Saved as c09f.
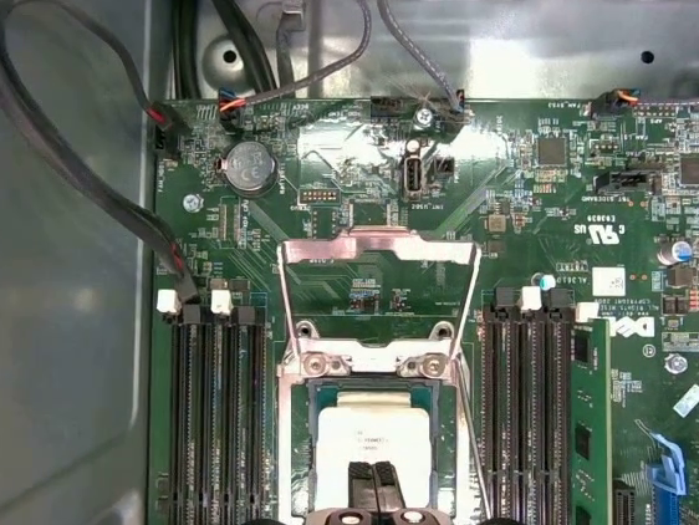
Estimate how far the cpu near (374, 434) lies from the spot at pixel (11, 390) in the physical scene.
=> 0.119 m
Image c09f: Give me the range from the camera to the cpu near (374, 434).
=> 0.185 m
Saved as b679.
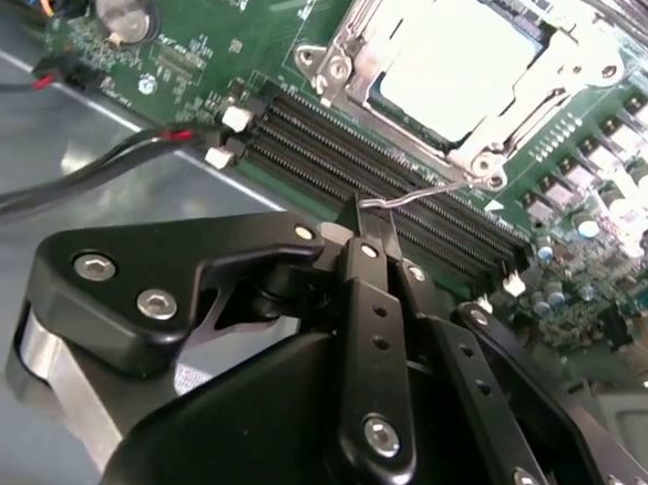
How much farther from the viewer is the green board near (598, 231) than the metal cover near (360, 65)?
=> 0.036 m
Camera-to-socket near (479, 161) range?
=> 0.176 m
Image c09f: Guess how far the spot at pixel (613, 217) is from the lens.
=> 0.198 m
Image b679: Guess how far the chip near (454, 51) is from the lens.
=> 0.150 m
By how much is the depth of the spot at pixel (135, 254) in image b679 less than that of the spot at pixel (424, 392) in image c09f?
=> 0.108 m
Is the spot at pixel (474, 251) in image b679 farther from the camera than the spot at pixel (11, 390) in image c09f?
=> yes
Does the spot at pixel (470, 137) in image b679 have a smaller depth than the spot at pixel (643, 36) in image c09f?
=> yes
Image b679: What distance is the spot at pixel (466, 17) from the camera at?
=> 0.143 m
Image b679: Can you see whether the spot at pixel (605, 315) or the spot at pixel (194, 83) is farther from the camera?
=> the spot at pixel (605, 315)
